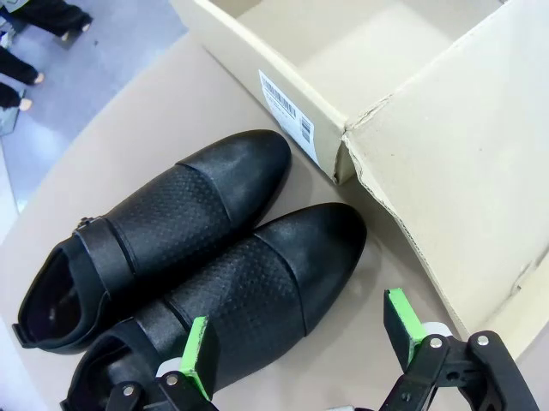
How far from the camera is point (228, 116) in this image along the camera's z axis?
0.270 meters

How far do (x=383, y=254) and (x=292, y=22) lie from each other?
0.243 m

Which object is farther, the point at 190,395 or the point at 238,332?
the point at 238,332

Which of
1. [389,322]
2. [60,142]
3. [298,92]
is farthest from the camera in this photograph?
[60,142]

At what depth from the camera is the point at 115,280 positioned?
17.9 centimetres

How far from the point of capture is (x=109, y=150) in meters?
0.287

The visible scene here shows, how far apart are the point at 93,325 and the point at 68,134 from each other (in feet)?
5.317

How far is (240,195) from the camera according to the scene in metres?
0.223

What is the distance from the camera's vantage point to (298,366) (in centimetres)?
23.6

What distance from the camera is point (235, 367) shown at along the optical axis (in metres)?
0.199

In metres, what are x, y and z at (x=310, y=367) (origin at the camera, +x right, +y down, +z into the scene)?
(0.025, 0.119, 0.234)

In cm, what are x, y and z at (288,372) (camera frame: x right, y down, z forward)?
(0.7, 12.4, 23.6)

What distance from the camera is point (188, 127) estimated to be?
0.274m

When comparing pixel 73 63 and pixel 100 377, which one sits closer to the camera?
pixel 100 377

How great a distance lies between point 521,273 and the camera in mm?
206

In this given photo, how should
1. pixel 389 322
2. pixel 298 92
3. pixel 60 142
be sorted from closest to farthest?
1. pixel 389 322
2. pixel 298 92
3. pixel 60 142

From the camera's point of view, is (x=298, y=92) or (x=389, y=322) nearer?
(x=389, y=322)

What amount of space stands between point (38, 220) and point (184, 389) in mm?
342

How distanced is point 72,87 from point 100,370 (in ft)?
6.009

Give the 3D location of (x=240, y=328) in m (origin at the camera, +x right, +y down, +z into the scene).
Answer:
(-0.026, 0.070, 0.194)

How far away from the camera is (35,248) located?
291 millimetres

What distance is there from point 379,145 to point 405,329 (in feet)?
0.273

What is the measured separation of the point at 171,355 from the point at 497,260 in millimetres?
231
